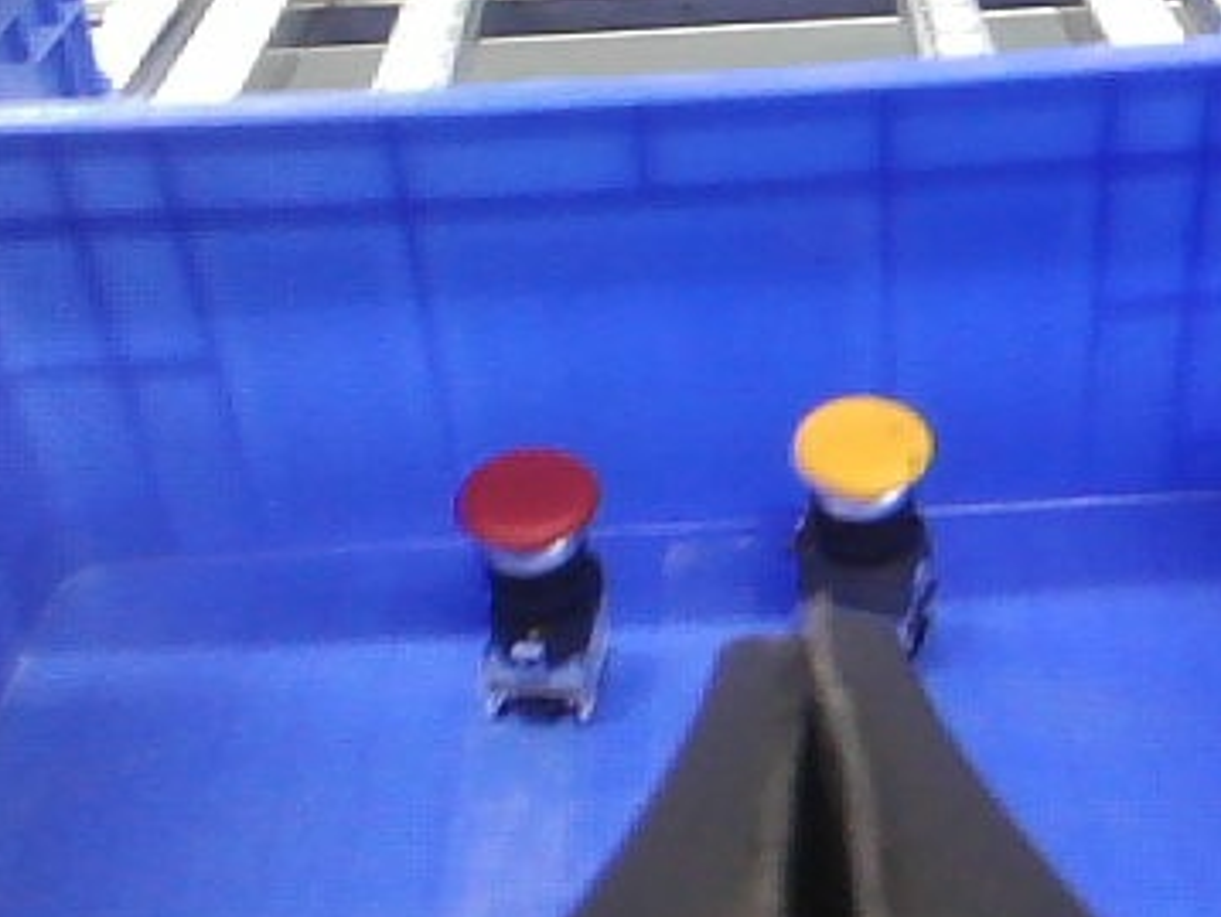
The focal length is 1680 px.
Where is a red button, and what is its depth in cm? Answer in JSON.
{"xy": [533, 495], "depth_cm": 45.5}
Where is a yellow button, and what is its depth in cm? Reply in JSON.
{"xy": [861, 444], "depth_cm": 46.4}
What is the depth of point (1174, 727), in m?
0.473
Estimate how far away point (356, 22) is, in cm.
111.1
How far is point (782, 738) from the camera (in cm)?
9.6
